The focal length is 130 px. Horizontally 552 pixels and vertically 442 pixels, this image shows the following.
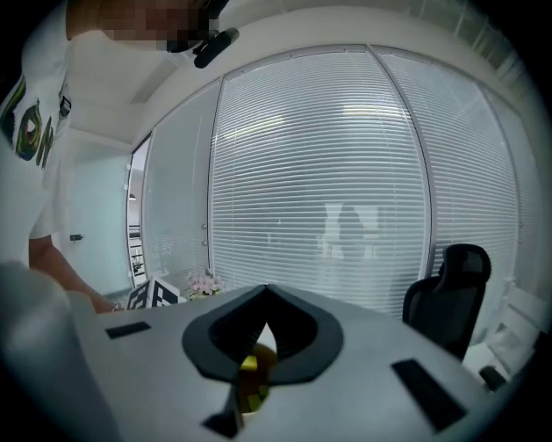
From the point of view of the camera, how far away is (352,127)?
1.562 ft

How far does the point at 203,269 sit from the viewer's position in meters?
0.75

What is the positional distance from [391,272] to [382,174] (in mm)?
415

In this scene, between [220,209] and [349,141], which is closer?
[349,141]

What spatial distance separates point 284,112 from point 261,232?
63.4 cm

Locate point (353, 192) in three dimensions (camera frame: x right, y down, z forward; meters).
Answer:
(0.314, -0.114, 0.491)

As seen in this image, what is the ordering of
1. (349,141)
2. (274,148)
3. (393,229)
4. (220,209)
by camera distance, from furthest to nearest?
(220,209), (274,148), (349,141), (393,229)

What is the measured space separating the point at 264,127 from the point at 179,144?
777 millimetres

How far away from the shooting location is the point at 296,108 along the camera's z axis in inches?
21.94

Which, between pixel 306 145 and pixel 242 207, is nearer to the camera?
pixel 306 145

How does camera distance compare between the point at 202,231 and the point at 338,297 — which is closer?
the point at 338,297

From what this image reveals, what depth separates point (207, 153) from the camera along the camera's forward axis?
2.411 ft

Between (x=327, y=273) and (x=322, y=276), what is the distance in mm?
26

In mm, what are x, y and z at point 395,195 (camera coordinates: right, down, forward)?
(489, -104, 432)

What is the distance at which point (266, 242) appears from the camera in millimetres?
615

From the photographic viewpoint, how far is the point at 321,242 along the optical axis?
0.54 metres

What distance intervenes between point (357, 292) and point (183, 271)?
1.08 metres

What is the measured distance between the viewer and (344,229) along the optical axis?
1.660ft

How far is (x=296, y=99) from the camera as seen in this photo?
1.824 ft

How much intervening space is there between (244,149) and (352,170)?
0.54 metres

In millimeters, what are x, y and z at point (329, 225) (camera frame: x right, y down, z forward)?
(220, 18, 525)

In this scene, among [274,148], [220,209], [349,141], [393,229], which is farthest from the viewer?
[220,209]

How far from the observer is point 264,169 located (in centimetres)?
61.5
